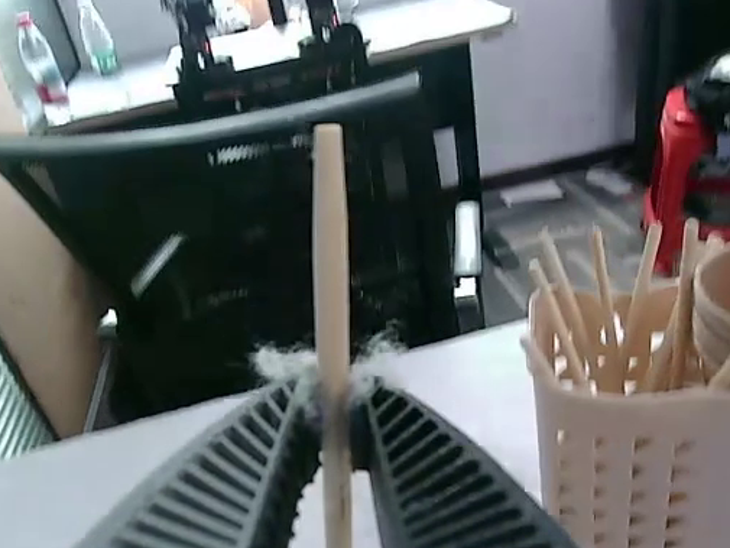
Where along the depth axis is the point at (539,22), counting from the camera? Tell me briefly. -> Depth: 1987 mm.
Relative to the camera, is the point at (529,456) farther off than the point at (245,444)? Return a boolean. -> true
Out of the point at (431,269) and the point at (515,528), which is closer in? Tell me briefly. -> The point at (515,528) is nearer the lens.
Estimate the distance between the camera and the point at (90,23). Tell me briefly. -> Around 1582 mm.
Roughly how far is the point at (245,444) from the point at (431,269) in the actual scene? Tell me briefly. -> About 624 mm, straight-line.
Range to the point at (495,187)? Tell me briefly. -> The camera is 2185 mm from the point at (495,187).
